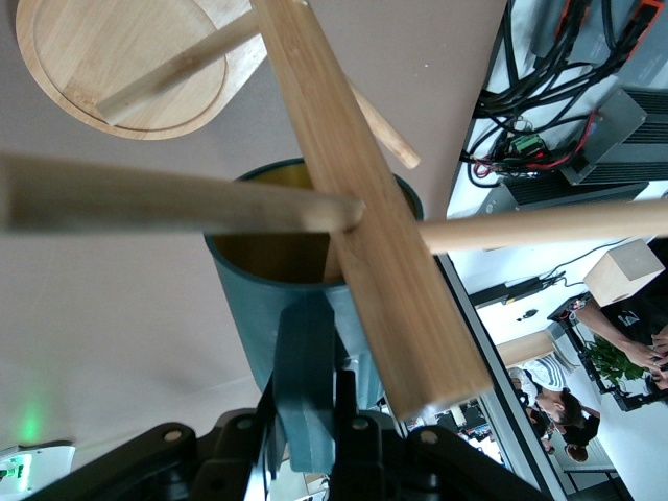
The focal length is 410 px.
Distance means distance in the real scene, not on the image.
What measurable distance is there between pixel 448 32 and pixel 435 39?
0.46 inches

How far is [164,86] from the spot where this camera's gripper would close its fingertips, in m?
0.147

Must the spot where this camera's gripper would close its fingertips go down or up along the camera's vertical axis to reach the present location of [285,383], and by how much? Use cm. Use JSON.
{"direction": "up", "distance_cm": 2.6}

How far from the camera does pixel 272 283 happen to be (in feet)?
0.408

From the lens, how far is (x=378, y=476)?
0.088 metres

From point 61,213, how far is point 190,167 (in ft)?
1.203

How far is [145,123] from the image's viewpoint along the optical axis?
325mm

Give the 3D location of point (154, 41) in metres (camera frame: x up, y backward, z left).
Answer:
(0.146, -0.275, 0.125)

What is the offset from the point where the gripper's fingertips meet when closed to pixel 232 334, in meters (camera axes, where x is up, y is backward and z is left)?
(-0.089, -0.604, 0.189)

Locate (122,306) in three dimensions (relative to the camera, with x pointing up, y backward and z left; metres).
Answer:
(-0.072, -0.568, 0.303)

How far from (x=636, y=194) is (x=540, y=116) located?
277 mm

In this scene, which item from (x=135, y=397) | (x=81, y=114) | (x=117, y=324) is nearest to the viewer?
(x=81, y=114)

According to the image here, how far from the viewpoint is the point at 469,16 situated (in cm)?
34.2

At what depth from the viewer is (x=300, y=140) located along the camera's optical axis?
128 millimetres

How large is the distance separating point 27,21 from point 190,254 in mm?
303

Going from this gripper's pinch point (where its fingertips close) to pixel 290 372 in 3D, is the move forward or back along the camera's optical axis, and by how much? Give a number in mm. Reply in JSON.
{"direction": "back", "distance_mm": 48}

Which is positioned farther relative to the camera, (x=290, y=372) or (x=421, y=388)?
(x=290, y=372)

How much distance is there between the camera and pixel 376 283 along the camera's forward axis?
10.0 cm

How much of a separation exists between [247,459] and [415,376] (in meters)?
0.044

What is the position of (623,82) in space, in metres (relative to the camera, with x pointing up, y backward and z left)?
(0.208, -0.484, -0.346)

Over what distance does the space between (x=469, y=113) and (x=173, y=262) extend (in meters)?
0.398

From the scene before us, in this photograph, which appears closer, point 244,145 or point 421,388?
point 421,388

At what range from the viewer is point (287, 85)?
0.138 metres

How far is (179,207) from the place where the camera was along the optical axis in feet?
0.206

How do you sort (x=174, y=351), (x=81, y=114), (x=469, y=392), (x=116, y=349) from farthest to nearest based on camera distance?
(x=174, y=351) > (x=116, y=349) > (x=81, y=114) > (x=469, y=392)

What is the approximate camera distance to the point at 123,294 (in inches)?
21.47

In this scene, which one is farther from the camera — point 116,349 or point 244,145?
point 116,349
